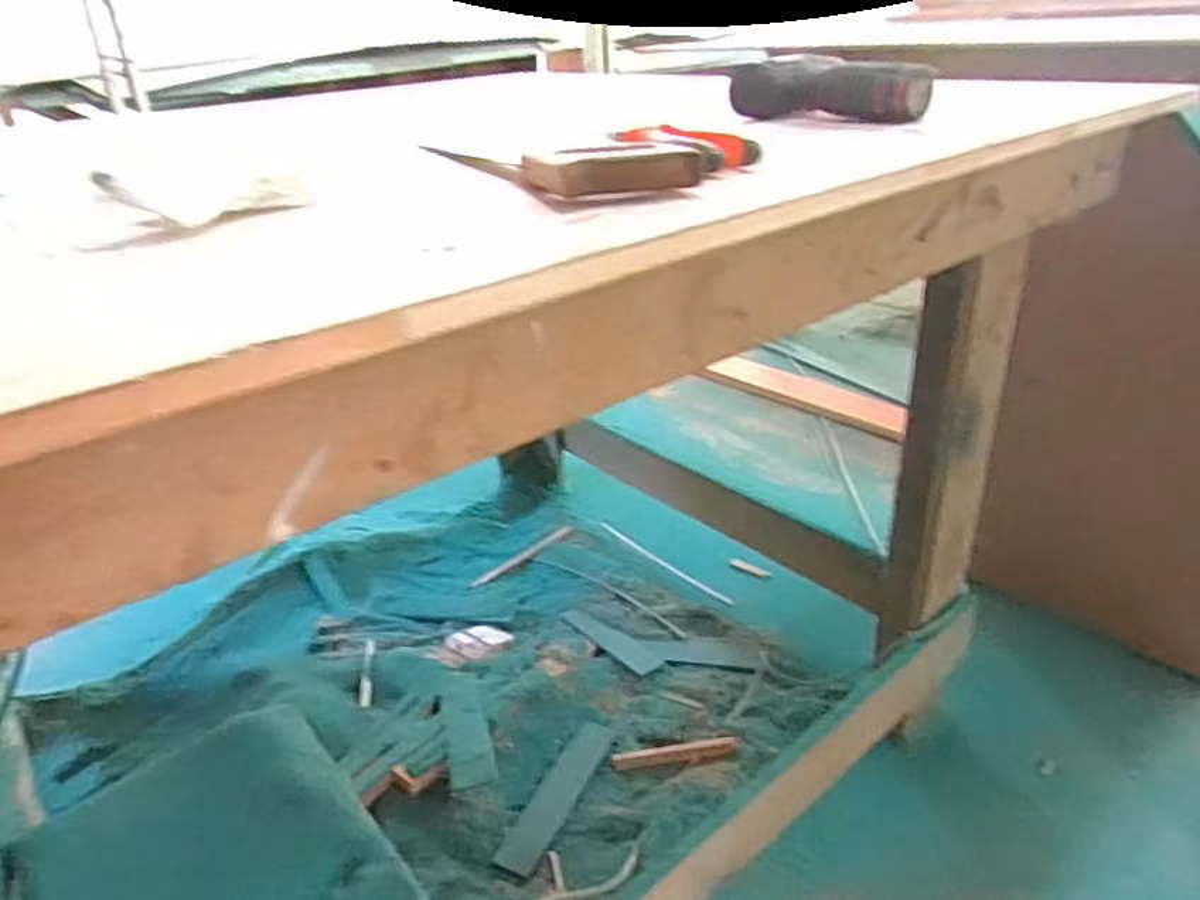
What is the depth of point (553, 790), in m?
1.067
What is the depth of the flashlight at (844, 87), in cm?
76.3
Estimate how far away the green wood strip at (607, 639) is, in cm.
130.7
